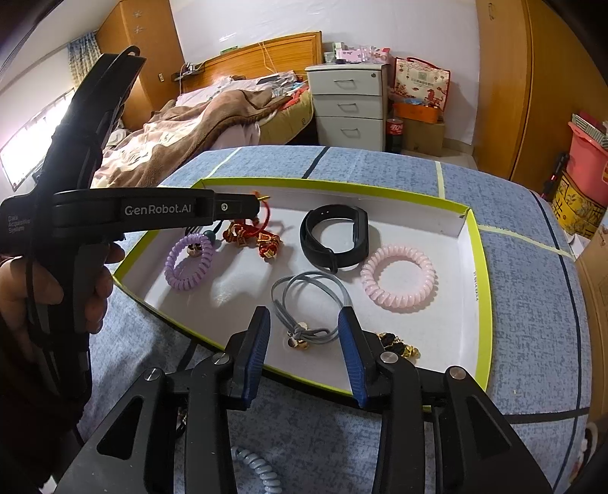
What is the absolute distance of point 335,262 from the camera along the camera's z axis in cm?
15.8

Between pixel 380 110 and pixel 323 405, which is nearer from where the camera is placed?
pixel 323 405

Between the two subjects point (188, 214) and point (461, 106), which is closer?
point (188, 214)

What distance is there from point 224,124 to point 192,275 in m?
0.687

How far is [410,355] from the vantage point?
0.118m

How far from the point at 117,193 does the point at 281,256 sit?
0.431ft

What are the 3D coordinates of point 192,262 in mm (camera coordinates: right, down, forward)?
(-100, 6, 197)

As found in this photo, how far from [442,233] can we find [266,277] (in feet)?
0.494

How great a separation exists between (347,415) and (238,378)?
7.5 cm

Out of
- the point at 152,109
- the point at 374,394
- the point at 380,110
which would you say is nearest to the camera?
the point at 374,394

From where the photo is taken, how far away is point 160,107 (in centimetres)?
155.5

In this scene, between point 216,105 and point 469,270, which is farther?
point 216,105

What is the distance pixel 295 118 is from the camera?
1.037 metres

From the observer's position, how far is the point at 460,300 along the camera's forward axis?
0.134m

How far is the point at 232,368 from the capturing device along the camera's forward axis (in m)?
0.072

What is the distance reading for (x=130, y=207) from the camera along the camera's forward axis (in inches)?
2.88

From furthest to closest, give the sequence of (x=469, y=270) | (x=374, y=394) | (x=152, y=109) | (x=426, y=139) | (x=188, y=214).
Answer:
(x=152, y=109) > (x=426, y=139) > (x=469, y=270) > (x=188, y=214) > (x=374, y=394)

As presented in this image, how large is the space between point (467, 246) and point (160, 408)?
202mm

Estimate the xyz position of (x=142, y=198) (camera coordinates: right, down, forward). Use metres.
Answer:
(-0.064, -0.023, 0.076)

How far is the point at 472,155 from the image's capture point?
1.212 metres

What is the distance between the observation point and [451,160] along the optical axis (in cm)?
118.5

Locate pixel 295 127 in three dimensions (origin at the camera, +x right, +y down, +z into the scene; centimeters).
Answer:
(-3.6, -64.9, 105.9)

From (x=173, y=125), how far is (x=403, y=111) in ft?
4.389
